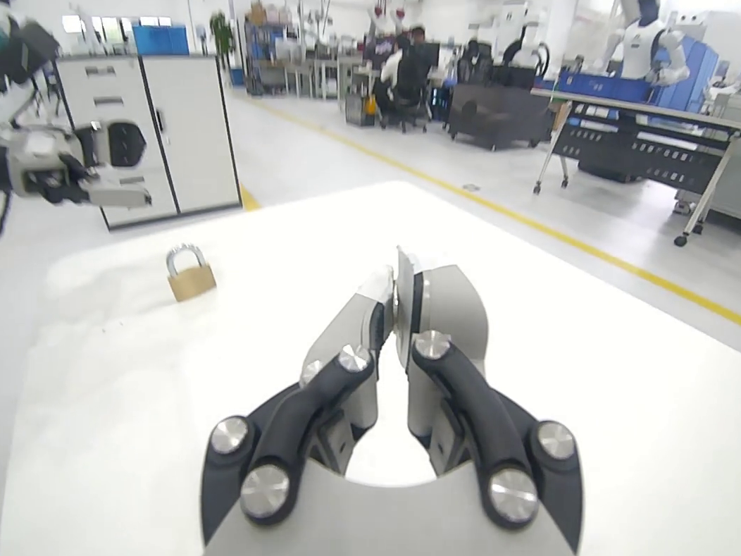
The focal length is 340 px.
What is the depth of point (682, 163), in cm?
198.1
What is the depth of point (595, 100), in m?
2.095
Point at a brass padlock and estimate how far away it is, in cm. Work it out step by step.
Position in the image: (188, 283)
Endpoints: (168, 279), (206, 263)
Size in pixels = sqrt((206 - 168)**2 + (279 - 263)**2) = 41 px
True size ~ 4.3 cm
Depth = focal length * true size / size in pixels = 340 * 4.3 / 41 = 35.7 cm
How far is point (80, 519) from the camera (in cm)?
18.6
